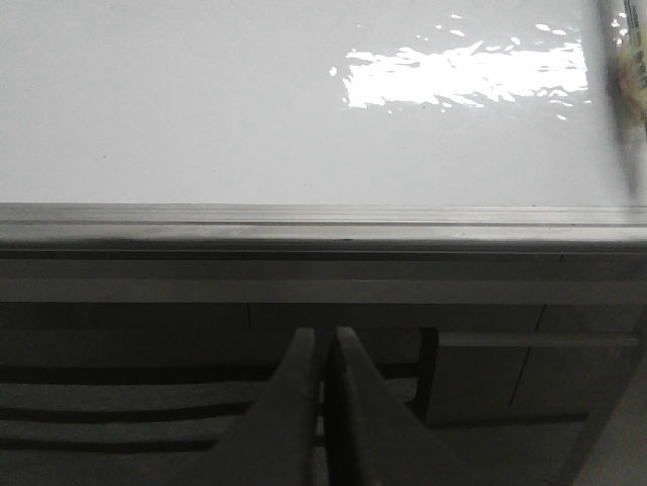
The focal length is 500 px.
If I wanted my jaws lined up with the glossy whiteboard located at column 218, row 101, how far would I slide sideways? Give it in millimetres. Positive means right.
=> -51
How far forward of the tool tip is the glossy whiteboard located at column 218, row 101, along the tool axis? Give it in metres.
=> 0.162
